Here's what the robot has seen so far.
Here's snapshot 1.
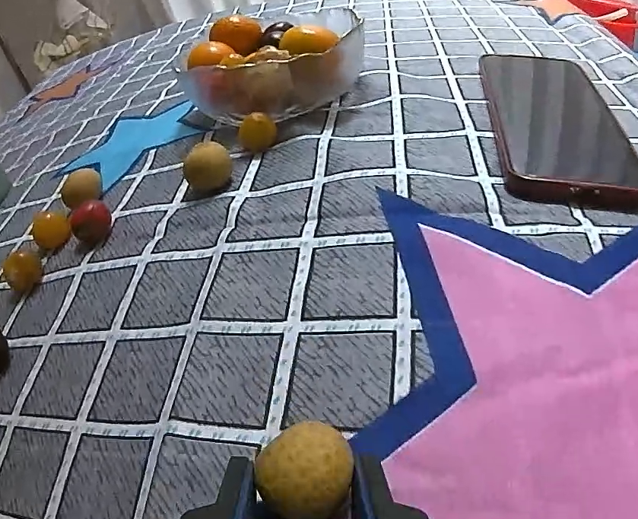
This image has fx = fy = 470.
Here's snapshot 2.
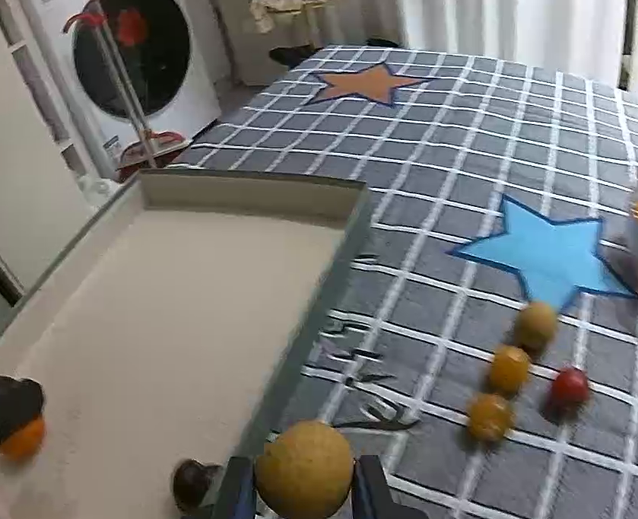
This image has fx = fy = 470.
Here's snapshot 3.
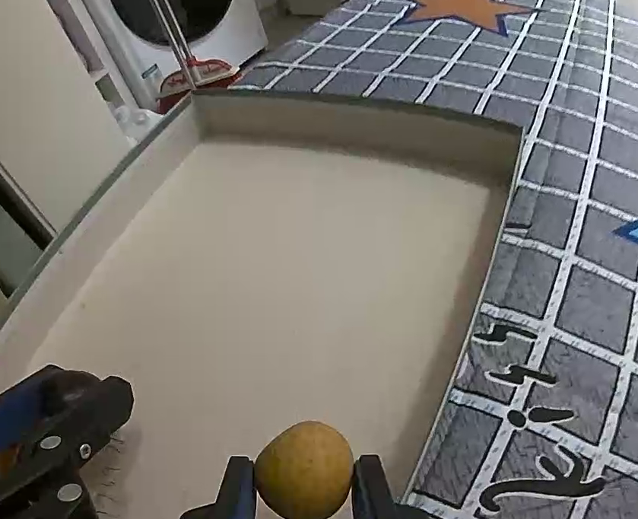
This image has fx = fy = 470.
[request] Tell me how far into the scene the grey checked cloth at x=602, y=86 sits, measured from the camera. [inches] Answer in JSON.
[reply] {"result_in": 11.3}
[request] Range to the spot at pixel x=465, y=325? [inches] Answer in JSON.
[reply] {"result_in": 7.2}
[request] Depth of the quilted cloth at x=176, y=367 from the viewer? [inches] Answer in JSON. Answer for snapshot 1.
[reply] {"result_in": 6.3}
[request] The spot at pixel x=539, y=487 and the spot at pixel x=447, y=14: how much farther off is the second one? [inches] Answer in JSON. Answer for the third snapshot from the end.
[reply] {"result_in": 12.4}
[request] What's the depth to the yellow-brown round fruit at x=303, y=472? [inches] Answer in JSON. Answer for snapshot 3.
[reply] {"result_in": 3.9}
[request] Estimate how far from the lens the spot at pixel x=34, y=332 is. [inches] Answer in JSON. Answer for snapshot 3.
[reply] {"result_in": 8.5}
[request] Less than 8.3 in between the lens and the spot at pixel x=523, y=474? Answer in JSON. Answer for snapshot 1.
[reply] {"result": true}
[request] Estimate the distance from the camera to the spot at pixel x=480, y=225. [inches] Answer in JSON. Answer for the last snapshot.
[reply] {"result_in": 8.5}
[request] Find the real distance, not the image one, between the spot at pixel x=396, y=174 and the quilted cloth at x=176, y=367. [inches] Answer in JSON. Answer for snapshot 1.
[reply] {"result_in": 5.2}
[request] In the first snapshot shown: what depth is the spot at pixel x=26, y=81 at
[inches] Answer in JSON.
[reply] {"result_in": 69.8}
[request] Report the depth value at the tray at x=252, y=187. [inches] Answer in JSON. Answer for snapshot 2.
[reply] {"result_in": 13.7}
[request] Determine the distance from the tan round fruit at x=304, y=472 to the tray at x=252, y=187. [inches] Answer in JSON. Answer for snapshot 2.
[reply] {"result_in": 10.7}
